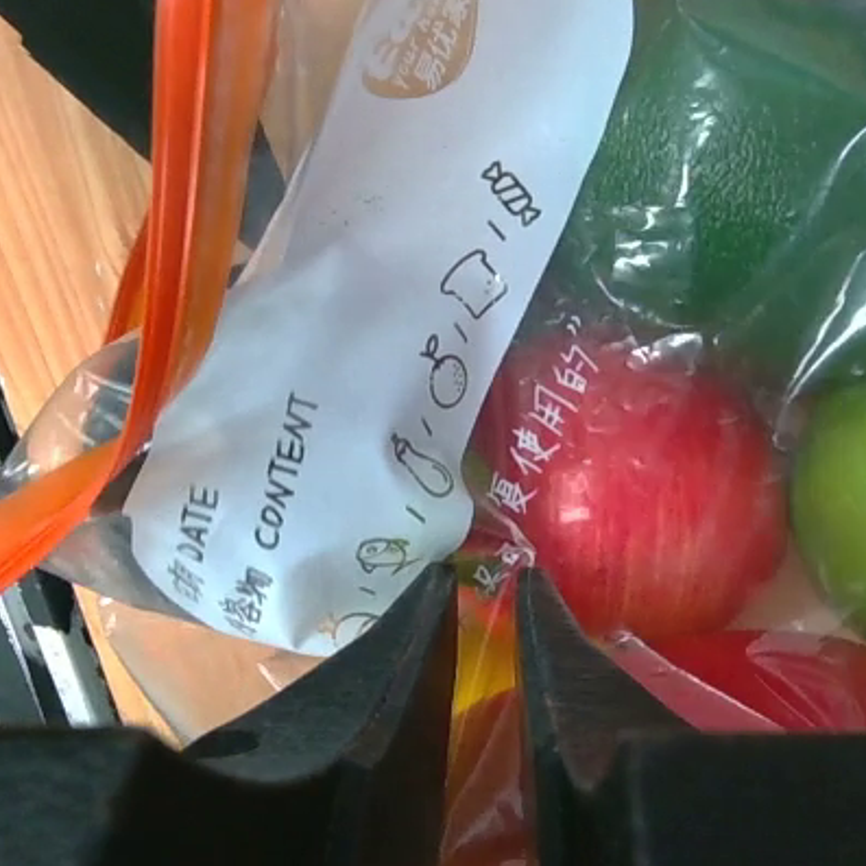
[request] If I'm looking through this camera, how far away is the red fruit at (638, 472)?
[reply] 15.2 centimetres
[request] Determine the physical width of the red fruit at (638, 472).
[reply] 4.7 centimetres
